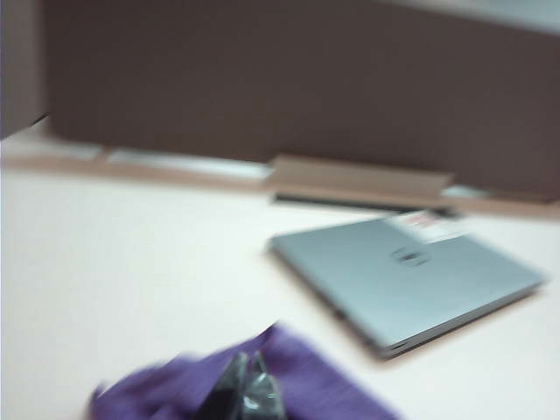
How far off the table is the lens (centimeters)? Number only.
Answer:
26.9
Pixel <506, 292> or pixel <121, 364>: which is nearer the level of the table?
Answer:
pixel <121, 364>
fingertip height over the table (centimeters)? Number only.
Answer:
19.5
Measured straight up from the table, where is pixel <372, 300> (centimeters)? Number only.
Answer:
2.0
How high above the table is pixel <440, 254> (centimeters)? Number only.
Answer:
2.0
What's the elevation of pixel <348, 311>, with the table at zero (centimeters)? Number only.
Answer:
2.0
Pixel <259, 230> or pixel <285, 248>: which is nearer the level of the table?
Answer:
pixel <259, 230>
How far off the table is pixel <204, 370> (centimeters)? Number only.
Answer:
1.7
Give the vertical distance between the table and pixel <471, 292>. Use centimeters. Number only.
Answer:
2.0
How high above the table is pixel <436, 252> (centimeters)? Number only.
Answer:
2.0
